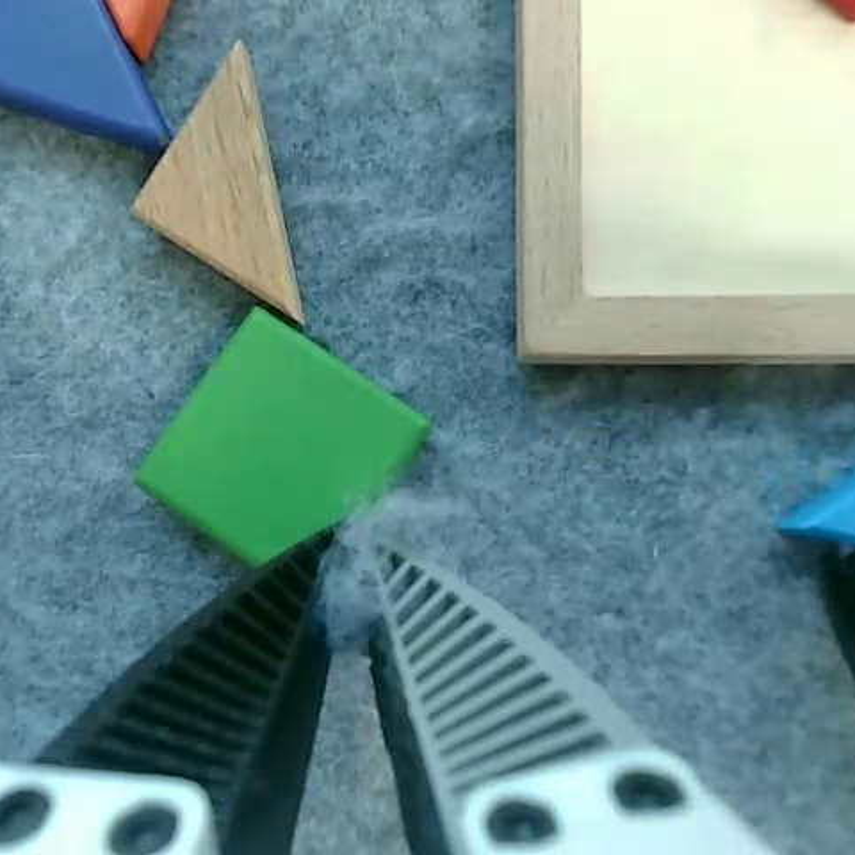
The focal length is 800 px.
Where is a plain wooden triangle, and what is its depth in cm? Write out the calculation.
Pixel: (227, 187)
Edges: (134, 210), (276, 181)
Apparent span = sqrt((276 - 134)^2 + (210 - 181)^2) = 145 px
Actual span: about 2.4 cm
Distance = focal length * actual span / apparent span = 800 * 2.4 / 145 = 13.2 cm
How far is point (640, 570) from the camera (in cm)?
13.3
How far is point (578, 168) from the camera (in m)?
0.131
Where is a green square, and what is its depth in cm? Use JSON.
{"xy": [280, 437], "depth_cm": 12.9}
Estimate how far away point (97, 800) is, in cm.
7.3
